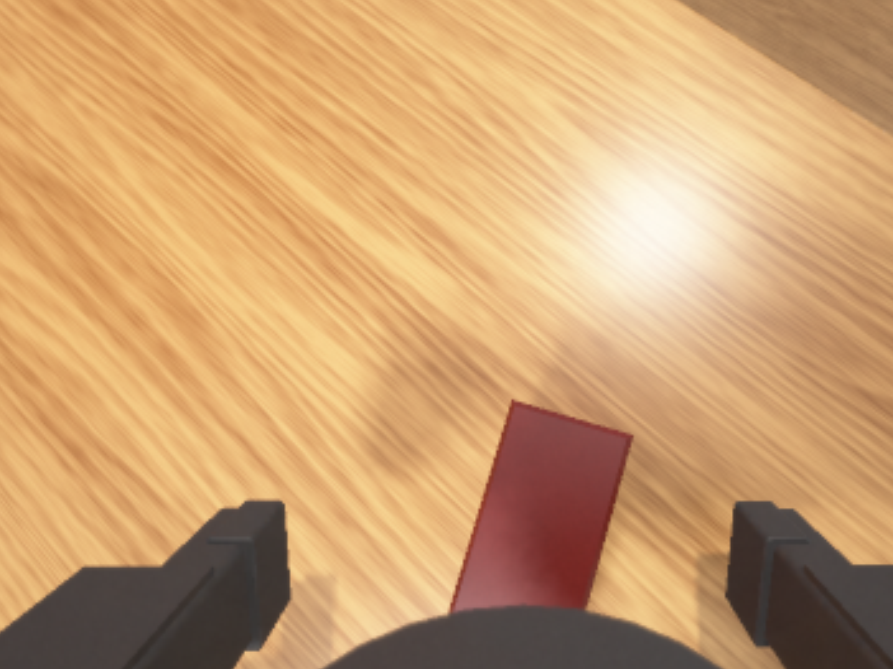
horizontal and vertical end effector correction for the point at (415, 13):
34 millimeters left, 155 millimeters up.
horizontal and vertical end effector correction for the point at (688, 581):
52 millimeters right, 26 millimeters down.
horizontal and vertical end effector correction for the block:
8 millimeters right, 7 millimeters up.
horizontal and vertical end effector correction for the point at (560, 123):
18 millimeters right, 113 millimeters up.
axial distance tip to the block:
6 millimeters.
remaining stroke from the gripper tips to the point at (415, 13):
110 millimeters.
